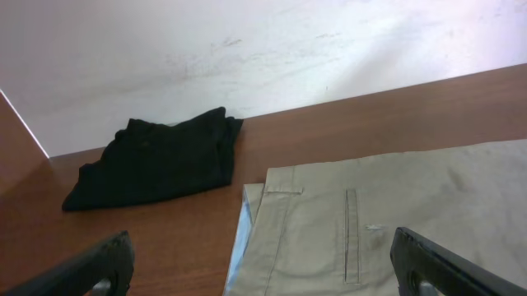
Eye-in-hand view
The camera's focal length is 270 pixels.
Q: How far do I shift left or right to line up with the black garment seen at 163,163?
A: 183 mm to the left.
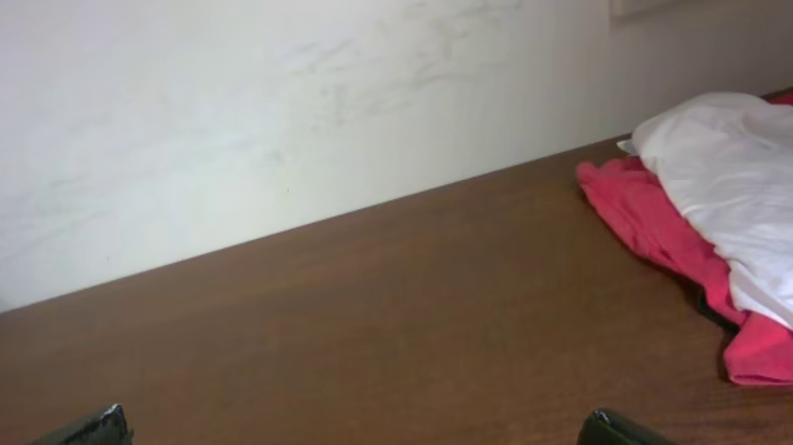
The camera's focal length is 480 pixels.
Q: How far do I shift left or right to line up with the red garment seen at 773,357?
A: 236 mm to the right.
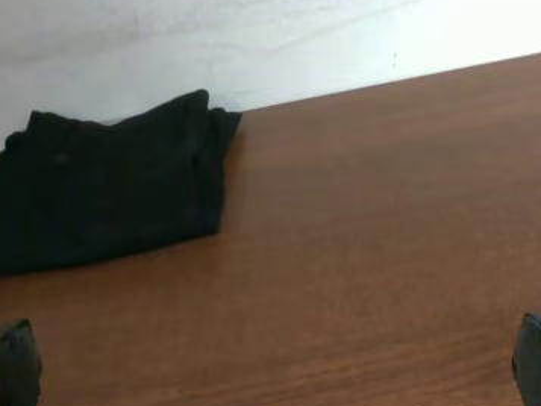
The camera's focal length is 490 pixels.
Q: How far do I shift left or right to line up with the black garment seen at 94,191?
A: 184 mm to the left.
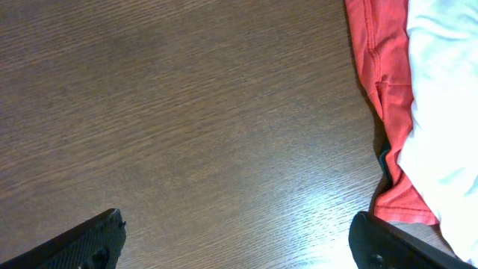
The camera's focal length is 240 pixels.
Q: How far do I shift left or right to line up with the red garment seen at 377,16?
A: 130 mm to the right.
